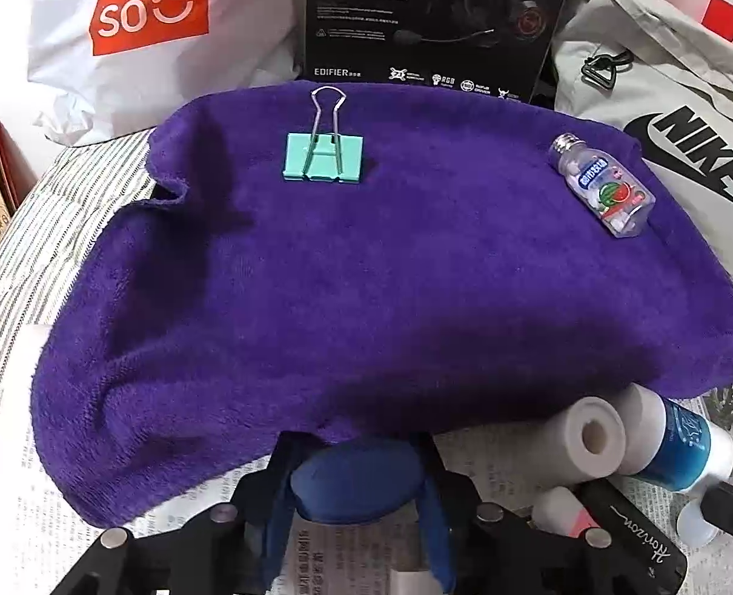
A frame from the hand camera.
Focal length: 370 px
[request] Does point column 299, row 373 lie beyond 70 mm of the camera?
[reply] Yes
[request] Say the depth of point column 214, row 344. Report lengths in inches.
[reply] Depth: 5.1 in.
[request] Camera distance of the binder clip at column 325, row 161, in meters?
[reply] Depth: 0.194 m.
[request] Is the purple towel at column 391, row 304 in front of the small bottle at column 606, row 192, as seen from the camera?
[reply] Yes
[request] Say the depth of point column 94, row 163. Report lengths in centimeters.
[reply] The depth is 22.1 cm.
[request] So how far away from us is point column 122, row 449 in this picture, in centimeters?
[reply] Maybe 8.3 cm.
